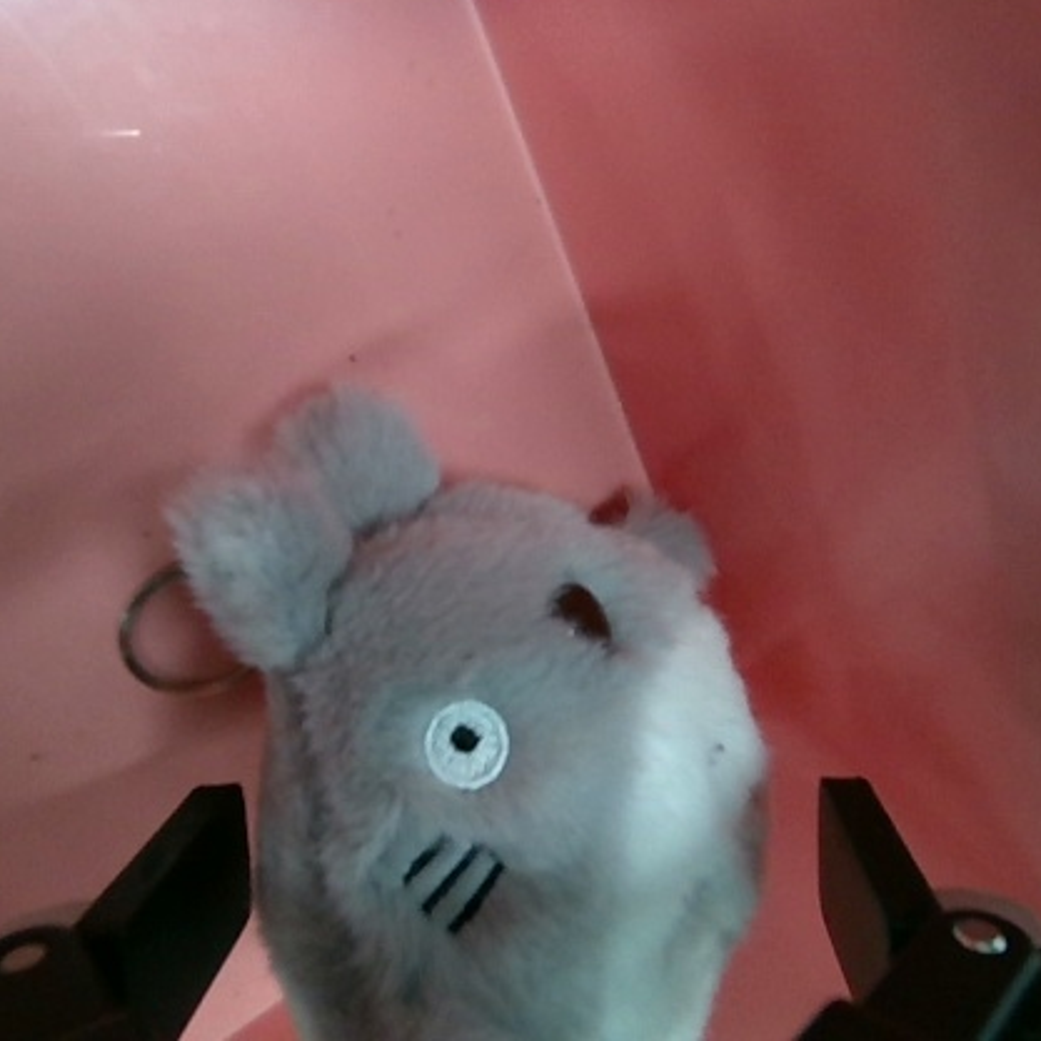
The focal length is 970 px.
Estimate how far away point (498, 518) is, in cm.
13.7
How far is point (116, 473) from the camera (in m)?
0.143
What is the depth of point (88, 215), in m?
0.130
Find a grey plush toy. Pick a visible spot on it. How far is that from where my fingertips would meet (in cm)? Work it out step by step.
Where the fingertips would meet: pixel (533, 797), depth ≈ 16.4 cm
Grey plush toy: pixel (510, 822), depth ≈ 10.8 cm
Ahead = object depth - fingertip depth = 10.8 - 16.4 = -5.6 cm
Right of the fingertips ≈ 0.1 cm
Down from the fingertips ≈ -1.7 cm
Total distance = √(ahead² + right² + down²) = √((-5.6)² + 0.1² + (-1.7)²) = 5.9 cm
